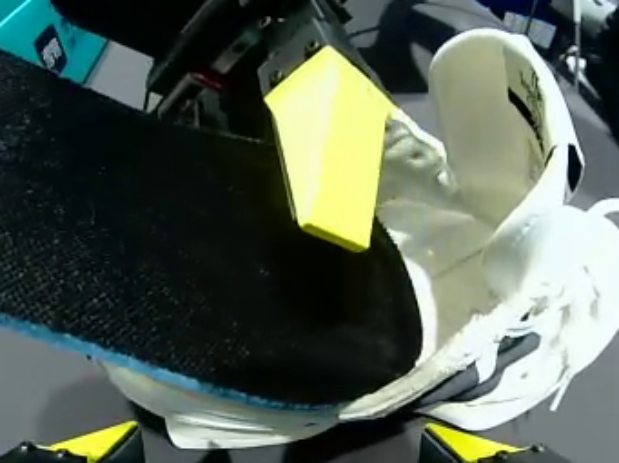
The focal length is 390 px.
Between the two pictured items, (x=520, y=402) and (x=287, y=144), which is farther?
(x=520, y=402)

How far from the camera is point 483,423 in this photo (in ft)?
0.530

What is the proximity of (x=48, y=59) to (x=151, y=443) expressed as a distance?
36.4 cm

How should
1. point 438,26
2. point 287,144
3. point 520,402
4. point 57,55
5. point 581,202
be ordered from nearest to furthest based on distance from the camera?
point 287,144 < point 520,402 < point 581,202 < point 57,55 < point 438,26

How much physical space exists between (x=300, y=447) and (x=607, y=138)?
0.441m

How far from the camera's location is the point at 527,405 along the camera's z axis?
0.521ft

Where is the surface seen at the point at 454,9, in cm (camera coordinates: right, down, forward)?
(23.0, -36.6, 51.5)

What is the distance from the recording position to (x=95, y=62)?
0.409 metres

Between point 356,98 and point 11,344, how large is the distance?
0.258 meters

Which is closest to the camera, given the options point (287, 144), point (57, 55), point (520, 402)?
point (287, 144)

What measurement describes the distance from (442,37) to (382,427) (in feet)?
1.513

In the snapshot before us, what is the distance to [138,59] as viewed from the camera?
40.5cm

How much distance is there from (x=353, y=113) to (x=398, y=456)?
6.32 inches

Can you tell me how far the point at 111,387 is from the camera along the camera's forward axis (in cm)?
18.2

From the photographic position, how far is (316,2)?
0.106 m

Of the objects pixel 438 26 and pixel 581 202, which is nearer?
pixel 581 202

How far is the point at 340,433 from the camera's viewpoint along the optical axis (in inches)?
6.76

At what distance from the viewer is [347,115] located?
8.9cm

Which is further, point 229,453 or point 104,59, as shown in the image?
point 104,59

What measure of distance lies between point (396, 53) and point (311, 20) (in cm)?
34.0

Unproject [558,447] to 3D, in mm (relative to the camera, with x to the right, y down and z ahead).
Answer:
(144, 115, 158)

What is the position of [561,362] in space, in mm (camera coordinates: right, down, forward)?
(121, 57, 146)

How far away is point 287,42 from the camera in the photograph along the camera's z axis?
0.334 ft
